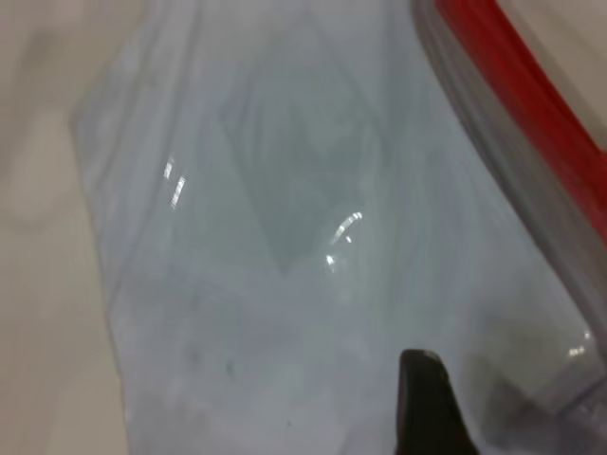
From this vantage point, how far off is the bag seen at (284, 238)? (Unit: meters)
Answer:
0.232 meters
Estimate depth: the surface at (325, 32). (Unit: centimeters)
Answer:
23.7 centimeters
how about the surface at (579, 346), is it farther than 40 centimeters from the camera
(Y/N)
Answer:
N
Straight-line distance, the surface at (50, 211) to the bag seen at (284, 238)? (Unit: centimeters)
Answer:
21.6 centimeters
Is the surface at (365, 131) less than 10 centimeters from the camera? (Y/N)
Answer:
N
